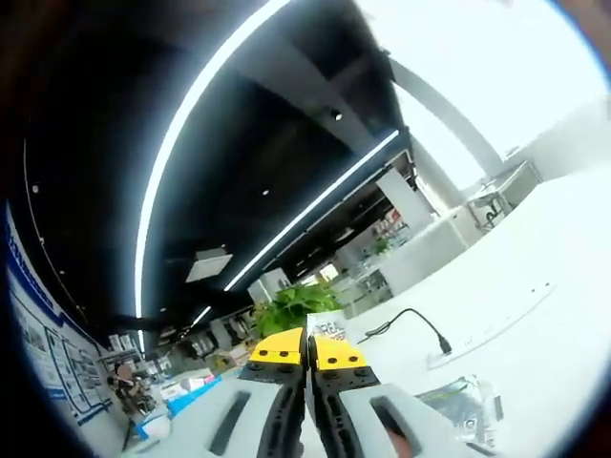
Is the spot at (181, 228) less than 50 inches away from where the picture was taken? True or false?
False.

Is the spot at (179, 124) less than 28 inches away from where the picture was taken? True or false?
False.

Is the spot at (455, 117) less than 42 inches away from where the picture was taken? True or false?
False.

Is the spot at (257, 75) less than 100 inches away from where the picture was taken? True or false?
True.

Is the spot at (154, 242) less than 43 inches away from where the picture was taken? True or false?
False.

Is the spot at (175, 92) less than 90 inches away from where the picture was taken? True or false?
True.

